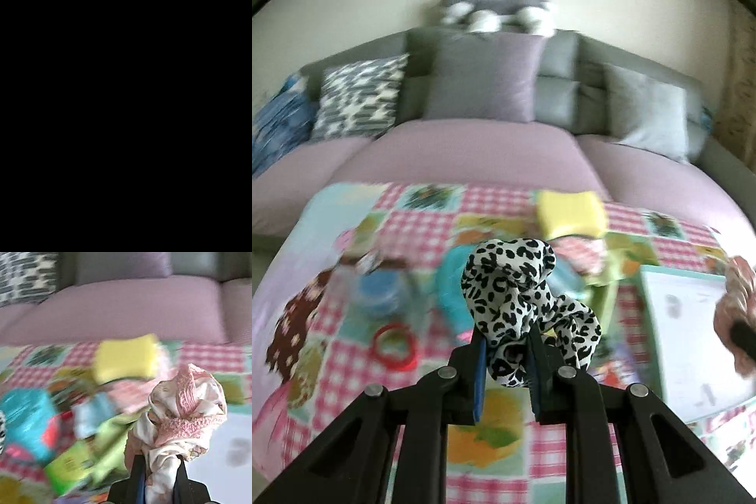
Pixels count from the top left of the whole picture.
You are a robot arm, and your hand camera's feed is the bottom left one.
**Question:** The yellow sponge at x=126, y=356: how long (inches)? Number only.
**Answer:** 4.2

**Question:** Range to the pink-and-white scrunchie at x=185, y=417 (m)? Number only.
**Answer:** 0.118

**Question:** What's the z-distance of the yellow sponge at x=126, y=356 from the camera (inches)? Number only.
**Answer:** 13.7

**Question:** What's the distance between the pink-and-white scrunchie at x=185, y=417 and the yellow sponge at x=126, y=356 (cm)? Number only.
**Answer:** 24.9

